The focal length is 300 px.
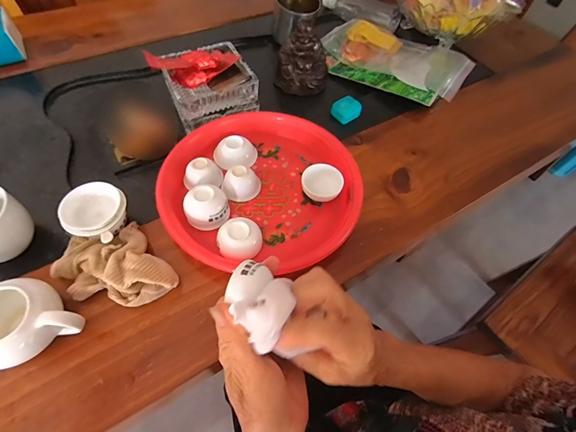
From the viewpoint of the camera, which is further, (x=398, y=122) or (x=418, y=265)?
(x=418, y=265)

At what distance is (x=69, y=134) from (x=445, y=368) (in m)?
0.58

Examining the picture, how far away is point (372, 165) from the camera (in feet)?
1.46

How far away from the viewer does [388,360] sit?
0.893ft

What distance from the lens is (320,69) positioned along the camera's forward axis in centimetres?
53.2

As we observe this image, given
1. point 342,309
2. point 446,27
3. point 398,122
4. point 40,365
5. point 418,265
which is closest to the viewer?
point 342,309

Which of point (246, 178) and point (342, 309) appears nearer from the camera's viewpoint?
point (342, 309)

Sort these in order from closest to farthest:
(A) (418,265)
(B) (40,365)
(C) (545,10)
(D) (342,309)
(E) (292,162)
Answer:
(D) (342,309), (B) (40,365), (E) (292,162), (A) (418,265), (C) (545,10)

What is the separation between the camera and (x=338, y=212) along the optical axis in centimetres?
38.6

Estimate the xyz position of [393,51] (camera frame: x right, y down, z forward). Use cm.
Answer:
(20.8, -32.6, 60.1)

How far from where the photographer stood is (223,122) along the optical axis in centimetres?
44.0

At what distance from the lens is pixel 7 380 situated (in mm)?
284

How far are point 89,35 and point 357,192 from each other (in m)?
0.60

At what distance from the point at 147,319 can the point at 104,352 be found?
47mm

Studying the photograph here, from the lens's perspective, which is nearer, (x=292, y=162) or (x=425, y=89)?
(x=292, y=162)

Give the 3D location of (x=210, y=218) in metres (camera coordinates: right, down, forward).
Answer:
(-0.092, 0.003, 0.363)

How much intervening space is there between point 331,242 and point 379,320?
0.83m

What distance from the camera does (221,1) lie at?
72.8 cm

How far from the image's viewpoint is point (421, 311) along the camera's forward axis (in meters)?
1.11

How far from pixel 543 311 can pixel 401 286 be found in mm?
484

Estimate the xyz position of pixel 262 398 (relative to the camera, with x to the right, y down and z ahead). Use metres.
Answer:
(-0.018, 0.130, 0.216)

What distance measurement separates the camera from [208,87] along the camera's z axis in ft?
1.51

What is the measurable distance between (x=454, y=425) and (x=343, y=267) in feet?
0.57
